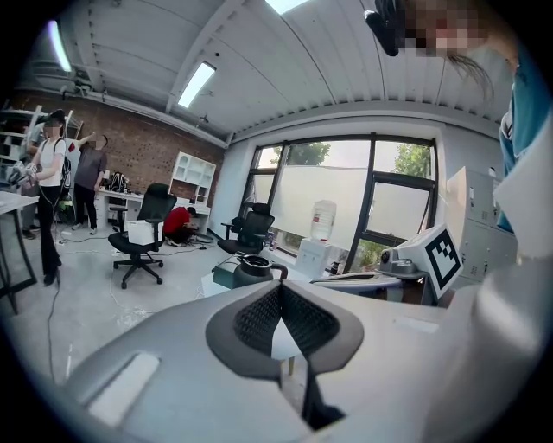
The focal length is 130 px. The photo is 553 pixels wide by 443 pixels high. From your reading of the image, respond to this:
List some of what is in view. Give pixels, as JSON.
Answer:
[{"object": "brick wall", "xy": [147, 147]}]

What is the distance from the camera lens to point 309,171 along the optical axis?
2.223 meters

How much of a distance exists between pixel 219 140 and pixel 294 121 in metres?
2.118

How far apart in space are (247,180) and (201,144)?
5.342 ft

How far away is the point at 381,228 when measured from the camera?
4.842ft

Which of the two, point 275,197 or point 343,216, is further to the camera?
point 275,197

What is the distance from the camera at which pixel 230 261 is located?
59.6 cm

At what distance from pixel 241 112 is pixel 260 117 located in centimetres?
40.6

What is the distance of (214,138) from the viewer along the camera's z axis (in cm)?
287.1

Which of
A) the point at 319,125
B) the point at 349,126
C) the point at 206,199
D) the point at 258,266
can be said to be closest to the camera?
the point at 258,266

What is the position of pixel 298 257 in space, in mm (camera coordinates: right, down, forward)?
(247, 450, 1487)

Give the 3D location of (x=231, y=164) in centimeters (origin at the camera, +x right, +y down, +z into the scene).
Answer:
(-123.4, -144.8, 321.6)

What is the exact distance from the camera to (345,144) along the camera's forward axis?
1.846m

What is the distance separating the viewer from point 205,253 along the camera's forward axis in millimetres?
2133

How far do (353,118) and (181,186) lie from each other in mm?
3797

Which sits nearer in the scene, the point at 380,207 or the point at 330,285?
the point at 330,285

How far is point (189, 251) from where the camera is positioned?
6.651 feet

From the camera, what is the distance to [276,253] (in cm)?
217.4
